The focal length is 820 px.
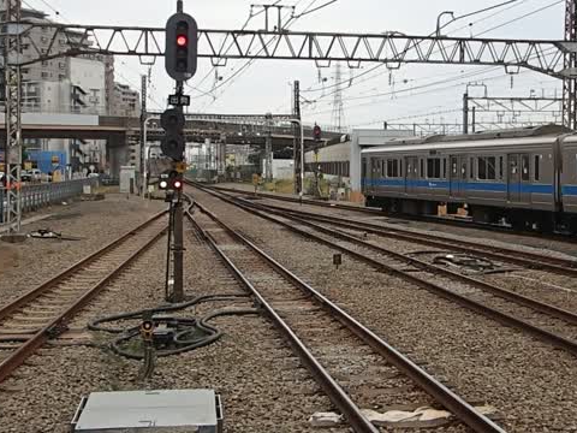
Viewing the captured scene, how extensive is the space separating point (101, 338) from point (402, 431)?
4.81 m

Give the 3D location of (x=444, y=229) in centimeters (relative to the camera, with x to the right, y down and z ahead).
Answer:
(550, 45, 2889)

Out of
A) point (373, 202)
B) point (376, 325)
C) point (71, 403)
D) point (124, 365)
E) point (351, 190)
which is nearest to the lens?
point (71, 403)

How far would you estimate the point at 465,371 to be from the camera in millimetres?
7893

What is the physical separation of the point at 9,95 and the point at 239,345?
1740cm

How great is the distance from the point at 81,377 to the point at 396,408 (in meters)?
3.07

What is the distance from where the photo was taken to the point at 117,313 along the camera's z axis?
11.5 metres

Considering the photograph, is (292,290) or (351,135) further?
(351,135)

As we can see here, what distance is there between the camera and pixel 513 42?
97.6 ft

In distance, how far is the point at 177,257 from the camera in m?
12.3

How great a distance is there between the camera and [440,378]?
7.58 metres

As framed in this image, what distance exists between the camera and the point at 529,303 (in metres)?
11.7

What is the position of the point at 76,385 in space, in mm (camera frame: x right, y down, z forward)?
(-1917, 1527, 7486)

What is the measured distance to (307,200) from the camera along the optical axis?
52.8 metres

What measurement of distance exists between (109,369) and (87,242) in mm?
16500

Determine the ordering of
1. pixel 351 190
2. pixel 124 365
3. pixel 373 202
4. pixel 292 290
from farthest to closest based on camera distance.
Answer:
1. pixel 351 190
2. pixel 373 202
3. pixel 292 290
4. pixel 124 365

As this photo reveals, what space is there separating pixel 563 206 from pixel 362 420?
18.4 metres

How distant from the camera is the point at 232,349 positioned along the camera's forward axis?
9083 millimetres

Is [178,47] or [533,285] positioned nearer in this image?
[178,47]

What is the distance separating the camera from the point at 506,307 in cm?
1175

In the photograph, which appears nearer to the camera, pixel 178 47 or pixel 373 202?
pixel 178 47

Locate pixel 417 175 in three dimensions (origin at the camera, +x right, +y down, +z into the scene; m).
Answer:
(5.11, -1.64, 32.40)

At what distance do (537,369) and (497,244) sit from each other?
569 inches
